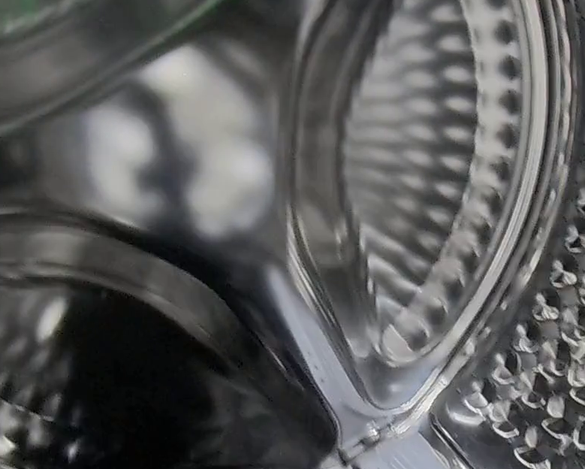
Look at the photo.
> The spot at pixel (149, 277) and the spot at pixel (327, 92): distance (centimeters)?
Roughly 11.4 centimeters.
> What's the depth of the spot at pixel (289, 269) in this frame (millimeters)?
About 197 millimeters.
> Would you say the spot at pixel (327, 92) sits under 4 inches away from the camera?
No
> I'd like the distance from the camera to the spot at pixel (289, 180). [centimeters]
Approximately 18.0 centimeters.
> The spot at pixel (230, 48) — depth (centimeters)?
I'd say 15.4 centimeters.
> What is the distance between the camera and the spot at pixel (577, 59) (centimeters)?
The depth is 23.1 centimeters.
